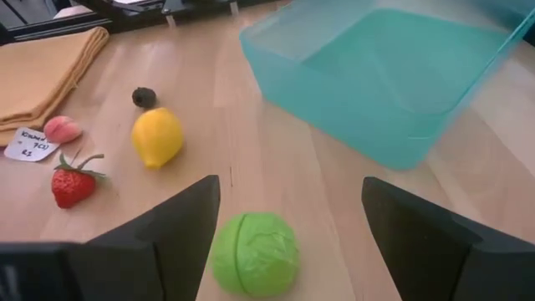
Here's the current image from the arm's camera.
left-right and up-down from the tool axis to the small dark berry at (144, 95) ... left 15 centimeters and up 0 centimeters
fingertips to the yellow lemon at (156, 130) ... 16 centimeters
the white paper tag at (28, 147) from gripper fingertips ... 33 centimeters
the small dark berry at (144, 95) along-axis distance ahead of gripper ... 21 centimeters
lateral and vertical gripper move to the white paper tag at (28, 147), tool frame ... left 27 centimeters and down 5 centimeters
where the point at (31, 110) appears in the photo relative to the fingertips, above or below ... above
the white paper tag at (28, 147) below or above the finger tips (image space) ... above
